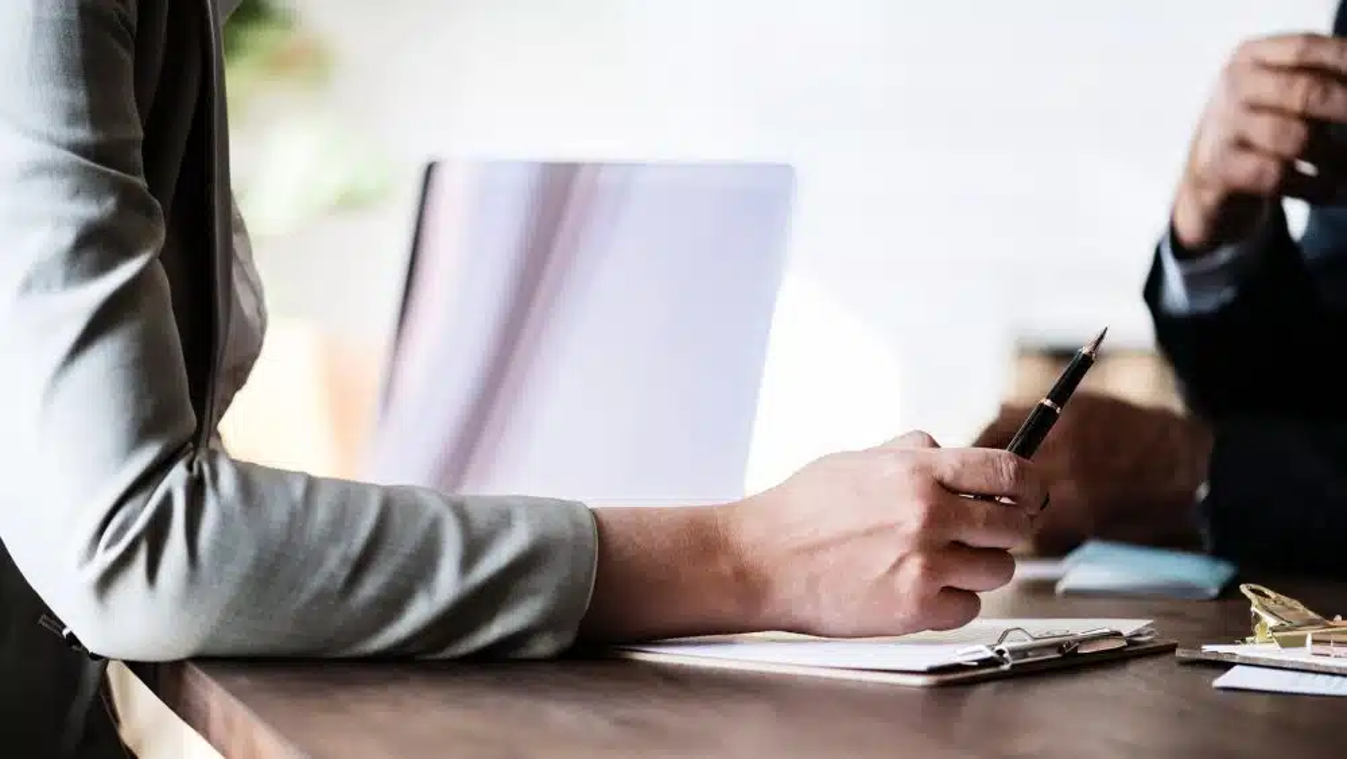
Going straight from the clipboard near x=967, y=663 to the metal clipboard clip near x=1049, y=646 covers 5 centimeters.
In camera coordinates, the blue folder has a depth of 136 centimeters.
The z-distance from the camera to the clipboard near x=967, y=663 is 95 centimeters.
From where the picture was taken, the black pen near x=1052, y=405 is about 101 centimeters away.
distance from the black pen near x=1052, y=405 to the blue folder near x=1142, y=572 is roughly 39 centimeters
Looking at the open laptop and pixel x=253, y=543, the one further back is the open laptop.
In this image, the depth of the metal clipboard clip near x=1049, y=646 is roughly 98 centimeters.
